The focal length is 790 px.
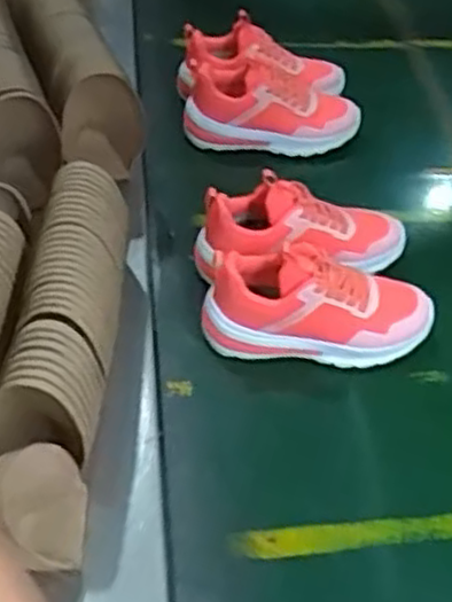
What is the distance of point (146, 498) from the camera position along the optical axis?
64.5cm

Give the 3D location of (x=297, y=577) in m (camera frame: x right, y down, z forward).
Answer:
(0.055, 0.206, 0.625)

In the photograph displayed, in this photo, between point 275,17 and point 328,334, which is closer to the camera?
point 328,334

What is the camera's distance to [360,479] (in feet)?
2.216

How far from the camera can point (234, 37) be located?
35.86 inches

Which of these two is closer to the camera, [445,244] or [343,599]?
[343,599]

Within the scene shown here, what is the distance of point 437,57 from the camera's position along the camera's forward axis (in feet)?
3.475

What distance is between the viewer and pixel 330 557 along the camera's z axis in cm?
63.4

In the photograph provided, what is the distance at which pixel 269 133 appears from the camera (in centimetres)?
89.3

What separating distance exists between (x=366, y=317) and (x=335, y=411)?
87 millimetres

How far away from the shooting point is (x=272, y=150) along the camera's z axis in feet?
2.976

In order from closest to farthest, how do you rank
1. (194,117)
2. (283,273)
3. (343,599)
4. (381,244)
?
1. (343,599)
2. (283,273)
3. (381,244)
4. (194,117)

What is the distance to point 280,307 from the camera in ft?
2.268

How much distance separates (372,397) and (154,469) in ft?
0.675

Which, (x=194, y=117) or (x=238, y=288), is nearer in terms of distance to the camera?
(x=238, y=288)

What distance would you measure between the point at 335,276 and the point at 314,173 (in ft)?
0.821

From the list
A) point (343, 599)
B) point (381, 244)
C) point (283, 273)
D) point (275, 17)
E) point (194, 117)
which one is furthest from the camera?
point (275, 17)

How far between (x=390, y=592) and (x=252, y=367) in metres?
0.220

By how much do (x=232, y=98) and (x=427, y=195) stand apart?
0.816 feet

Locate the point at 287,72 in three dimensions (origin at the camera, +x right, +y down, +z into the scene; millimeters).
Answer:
(74, -274, 928)

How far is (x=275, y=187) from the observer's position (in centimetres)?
74.8

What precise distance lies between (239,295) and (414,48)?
565 millimetres

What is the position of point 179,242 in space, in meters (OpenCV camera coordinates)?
(-0.048, -0.061, 0.821)
